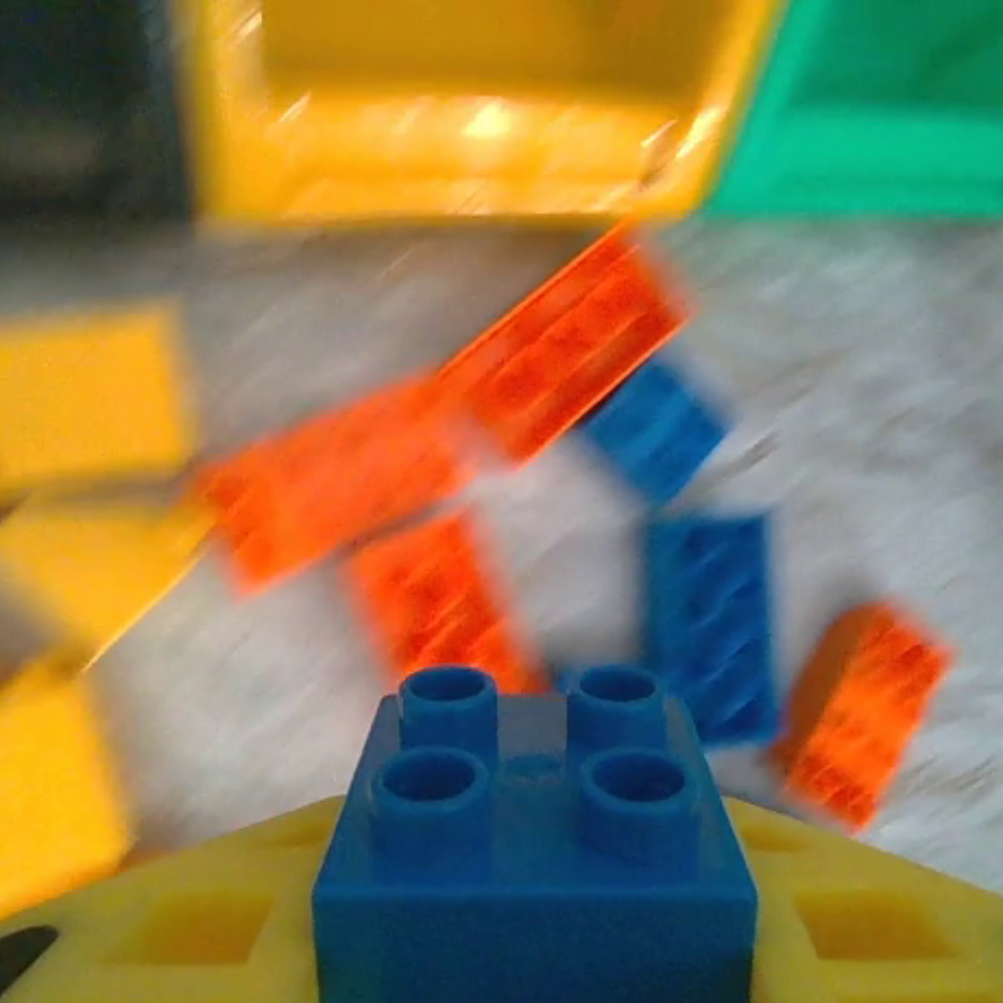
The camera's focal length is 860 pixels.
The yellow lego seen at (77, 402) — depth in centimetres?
17.0
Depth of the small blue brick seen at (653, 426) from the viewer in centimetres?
22.7
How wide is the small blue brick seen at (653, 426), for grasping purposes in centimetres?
3.1
